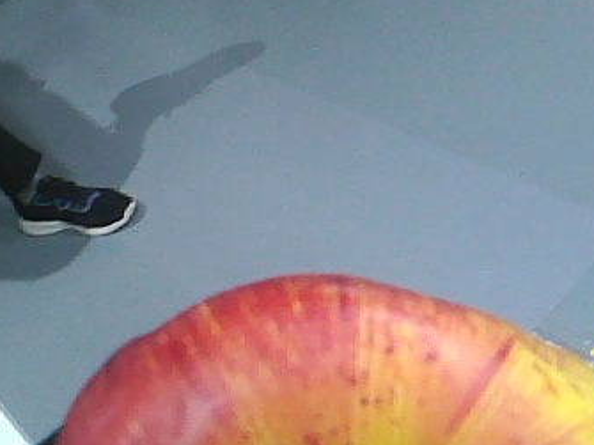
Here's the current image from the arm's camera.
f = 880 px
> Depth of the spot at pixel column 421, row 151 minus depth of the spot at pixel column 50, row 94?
-74 centimetres
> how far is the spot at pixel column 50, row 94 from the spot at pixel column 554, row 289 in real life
164 centimetres
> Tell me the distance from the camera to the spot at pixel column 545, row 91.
176 centimetres
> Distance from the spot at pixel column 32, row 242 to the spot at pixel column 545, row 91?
119 centimetres
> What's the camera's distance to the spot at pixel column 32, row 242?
206 centimetres
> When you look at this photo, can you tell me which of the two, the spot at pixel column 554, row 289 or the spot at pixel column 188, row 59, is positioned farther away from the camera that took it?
the spot at pixel column 188, row 59
